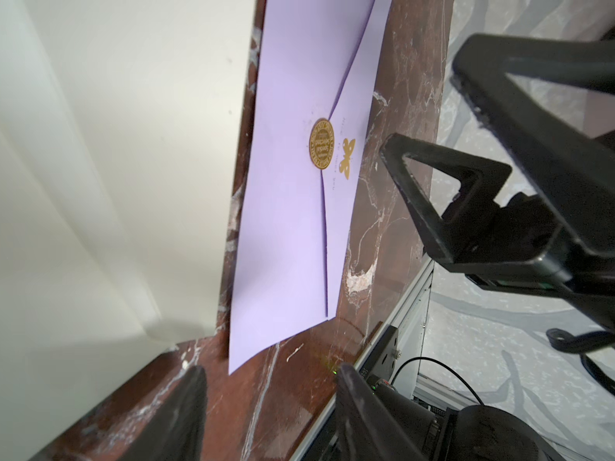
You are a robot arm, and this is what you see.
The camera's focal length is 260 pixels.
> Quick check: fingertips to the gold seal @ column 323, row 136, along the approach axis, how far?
3.8 inches more.
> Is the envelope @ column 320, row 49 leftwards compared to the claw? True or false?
False
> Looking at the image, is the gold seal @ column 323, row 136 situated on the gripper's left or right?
Right, judging by the image.
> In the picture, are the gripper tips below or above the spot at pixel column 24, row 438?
The gripper tips appear above the spot at pixel column 24, row 438 in the picture.
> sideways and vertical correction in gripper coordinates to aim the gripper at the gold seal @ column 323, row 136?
Go 1.2 inches right and 2.6 inches up.
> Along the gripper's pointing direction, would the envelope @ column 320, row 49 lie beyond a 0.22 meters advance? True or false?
False
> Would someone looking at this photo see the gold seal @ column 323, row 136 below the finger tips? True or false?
False.
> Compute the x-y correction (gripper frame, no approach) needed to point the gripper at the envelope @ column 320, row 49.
Move 1.0 inches right and 4.2 inches up.
